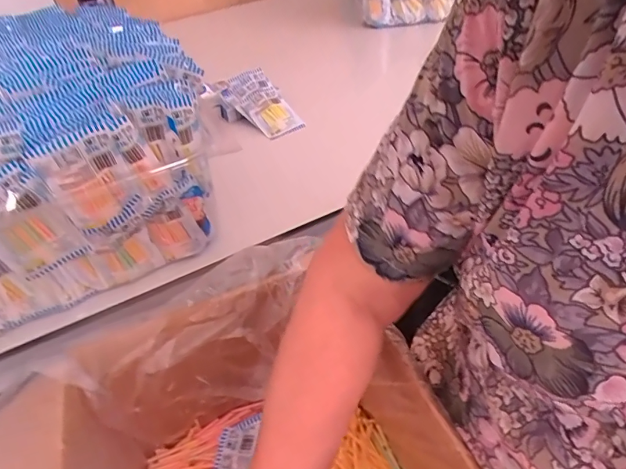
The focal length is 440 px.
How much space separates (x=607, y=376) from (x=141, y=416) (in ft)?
1.33

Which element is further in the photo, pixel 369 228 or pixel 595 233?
pixel 369 228

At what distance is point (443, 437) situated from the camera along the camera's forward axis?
302 millimetres

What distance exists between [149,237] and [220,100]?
0.38 m

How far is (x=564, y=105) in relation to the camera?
0.18 metres

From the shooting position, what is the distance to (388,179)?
26.0 centimetres

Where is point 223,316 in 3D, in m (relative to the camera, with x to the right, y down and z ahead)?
(-0.084, 0.077, 0.408)

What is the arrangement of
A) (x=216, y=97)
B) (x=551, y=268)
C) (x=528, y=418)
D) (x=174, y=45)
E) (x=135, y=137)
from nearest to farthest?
(x=551, y=268), (x=528, y=418), (x=135, y=137), (x=174, y=45), (x=216, y=97)

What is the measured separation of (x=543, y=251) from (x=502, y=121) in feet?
0.21

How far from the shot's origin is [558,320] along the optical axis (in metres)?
0.20

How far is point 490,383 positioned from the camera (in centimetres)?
27.5

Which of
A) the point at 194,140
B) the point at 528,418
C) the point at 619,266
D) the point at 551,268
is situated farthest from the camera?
the point at 194,140

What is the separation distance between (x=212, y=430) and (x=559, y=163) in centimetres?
47.2

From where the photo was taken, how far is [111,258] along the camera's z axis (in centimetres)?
44.0

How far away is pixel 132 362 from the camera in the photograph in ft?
1.22

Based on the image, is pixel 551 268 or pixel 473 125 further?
pixel 473 125

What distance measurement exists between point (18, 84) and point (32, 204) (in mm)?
111

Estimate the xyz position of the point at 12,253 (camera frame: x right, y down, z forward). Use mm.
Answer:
(-260, 17, 376)

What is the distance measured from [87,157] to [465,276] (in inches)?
11.91

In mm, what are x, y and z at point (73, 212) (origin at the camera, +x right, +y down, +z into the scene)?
(-207, -19, 375)

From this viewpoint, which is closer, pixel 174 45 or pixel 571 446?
pixel 571 446

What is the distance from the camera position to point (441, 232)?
253 millimetres

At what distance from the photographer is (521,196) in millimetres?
213
